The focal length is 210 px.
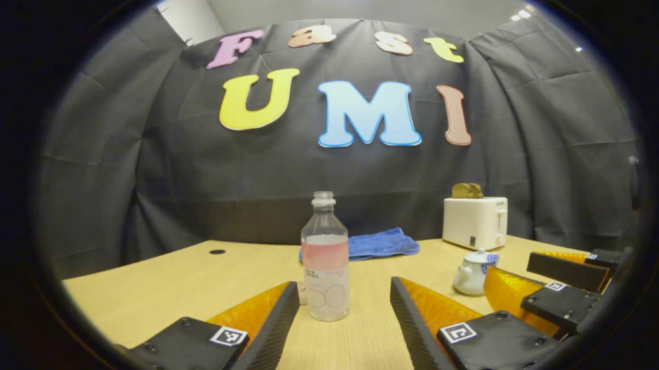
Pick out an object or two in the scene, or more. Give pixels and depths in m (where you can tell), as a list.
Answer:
- teapot (471,273): 0.256 m
- water bottle (325,260)

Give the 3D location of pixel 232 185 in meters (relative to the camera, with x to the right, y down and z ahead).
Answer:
(-0.375, 0.000, 0.726)

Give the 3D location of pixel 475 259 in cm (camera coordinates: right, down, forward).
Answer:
(25.8, 14.7, 26.9)

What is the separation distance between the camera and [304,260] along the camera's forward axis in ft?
0.86

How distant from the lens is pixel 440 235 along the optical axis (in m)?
0.72

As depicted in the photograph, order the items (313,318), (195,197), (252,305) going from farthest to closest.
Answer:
(195,197)
(313,318)
(252,305)

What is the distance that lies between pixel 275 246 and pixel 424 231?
0.59 meters

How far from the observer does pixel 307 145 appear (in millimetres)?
731

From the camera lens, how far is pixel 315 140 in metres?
0.73

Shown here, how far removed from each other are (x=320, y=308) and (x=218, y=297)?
226 millimetres

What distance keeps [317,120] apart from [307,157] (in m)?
0.17

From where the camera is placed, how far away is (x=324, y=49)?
782 mm

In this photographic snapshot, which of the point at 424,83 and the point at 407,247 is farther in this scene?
the point at 424,83

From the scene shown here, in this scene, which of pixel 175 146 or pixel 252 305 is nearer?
pixel 252 305

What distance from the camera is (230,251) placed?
2.143ft

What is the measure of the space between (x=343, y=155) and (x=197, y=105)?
2.447 feet

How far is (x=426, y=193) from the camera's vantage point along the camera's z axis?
28.29 inches

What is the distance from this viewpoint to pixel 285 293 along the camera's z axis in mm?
116
